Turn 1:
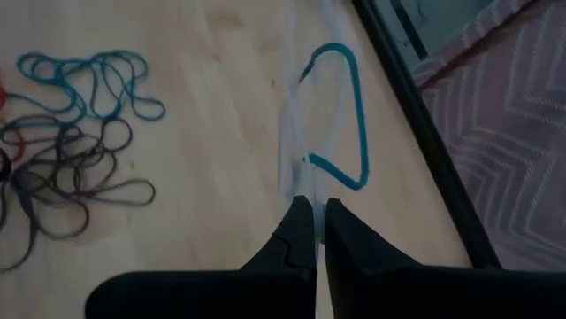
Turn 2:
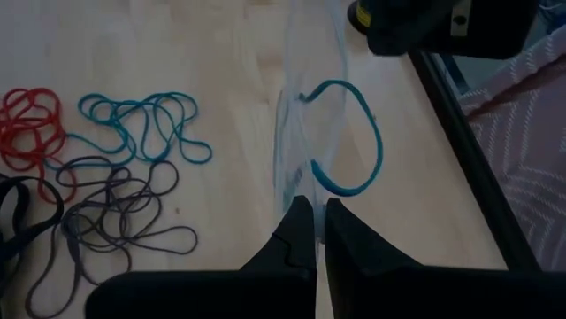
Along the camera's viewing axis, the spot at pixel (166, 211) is 26.1 cm out.
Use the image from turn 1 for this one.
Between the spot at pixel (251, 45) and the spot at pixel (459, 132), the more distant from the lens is the spot at pixel (459, 132).
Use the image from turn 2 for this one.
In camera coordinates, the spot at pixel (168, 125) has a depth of 28.9 cm.
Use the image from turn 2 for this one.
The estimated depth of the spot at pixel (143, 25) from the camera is 32.3 cm.
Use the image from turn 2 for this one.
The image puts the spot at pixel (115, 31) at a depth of 31.3 cm.
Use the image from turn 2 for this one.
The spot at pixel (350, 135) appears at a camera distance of 33.0 cm.
